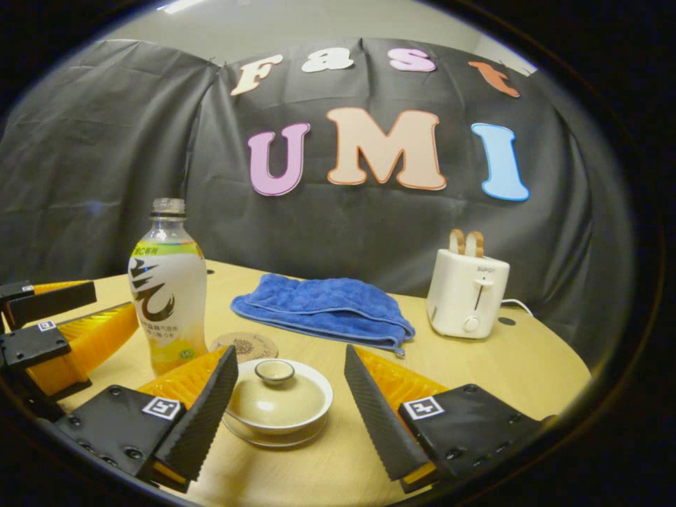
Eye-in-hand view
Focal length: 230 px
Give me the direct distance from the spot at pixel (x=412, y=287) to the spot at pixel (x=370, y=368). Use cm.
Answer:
59.2 cm or so.
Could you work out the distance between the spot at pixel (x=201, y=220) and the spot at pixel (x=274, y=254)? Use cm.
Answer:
46.7 cm
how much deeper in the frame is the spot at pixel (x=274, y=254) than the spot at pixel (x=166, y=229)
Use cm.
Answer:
Estimated 67.9 cm.
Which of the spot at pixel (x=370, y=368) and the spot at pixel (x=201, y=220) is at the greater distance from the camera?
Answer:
The spot at pixel (x=201, y=220) is the farther one.
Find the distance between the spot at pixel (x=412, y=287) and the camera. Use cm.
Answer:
It's roughly 66.5 cm from the lens.
